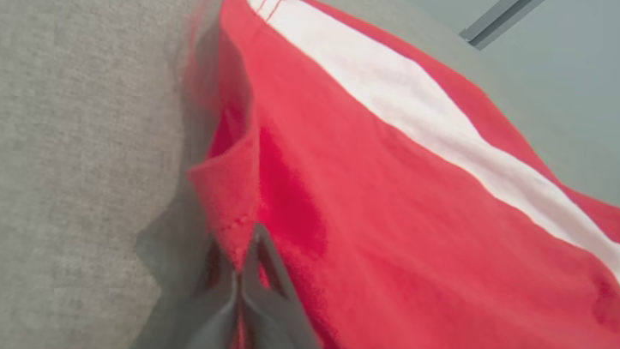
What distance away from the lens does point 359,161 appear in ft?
0.541

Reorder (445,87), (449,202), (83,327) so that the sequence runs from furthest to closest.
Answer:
(445,87) > (449,202) > (83,327)

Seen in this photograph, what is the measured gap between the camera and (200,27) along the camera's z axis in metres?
0.152

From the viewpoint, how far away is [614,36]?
78.8 cm

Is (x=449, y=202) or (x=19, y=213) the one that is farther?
(x=449, y=202)

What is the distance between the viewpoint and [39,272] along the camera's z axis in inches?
3.23

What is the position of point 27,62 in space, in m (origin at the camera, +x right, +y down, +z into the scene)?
(-0.074, -0.030, 0.102)

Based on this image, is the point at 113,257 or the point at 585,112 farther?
the point at 585,112

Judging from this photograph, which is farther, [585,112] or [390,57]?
[585,112]

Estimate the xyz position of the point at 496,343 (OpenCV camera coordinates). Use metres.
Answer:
(0.060, 0.055, 0.148)

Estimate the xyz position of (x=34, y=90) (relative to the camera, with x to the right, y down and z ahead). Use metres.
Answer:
(-0.070, -0.022, 0.100)

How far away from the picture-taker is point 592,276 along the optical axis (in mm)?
213

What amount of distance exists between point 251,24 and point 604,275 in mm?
196

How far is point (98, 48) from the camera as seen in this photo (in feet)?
0.390

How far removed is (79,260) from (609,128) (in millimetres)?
1134

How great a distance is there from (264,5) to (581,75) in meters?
0.866

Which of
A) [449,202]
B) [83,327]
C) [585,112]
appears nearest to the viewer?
[83,327]

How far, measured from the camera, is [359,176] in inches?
6.31

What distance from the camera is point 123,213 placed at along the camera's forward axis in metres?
0.100

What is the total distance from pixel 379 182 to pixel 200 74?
77 millimetres

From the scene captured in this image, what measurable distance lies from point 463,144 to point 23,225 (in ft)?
0.592

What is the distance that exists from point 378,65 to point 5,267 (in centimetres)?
16.1

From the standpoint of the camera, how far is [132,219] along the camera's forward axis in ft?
0.329
